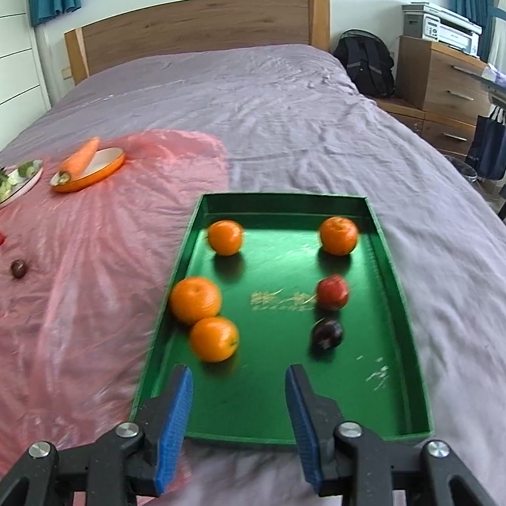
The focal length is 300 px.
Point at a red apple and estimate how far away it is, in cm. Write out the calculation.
Position in the image: (332, 289)
Endpoints: (332, 275), (332, 310)
Size in pixels = 310 - 275 = 35 px
Physical size: about 3.2 cm
Distance from the camera = focal length * physical size / size in pixels = 300 * 3.2 / 35 = 27.4 cm
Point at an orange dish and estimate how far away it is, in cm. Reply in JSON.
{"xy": [106, 161], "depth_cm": 55.2}
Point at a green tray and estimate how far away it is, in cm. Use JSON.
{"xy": [267, 282], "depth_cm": 30.9}
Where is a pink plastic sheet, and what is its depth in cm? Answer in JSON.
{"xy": [54, 364], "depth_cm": 25.1}
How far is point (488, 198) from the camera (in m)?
1.24
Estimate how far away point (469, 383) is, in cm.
20.2
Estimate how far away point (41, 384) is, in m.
0.24
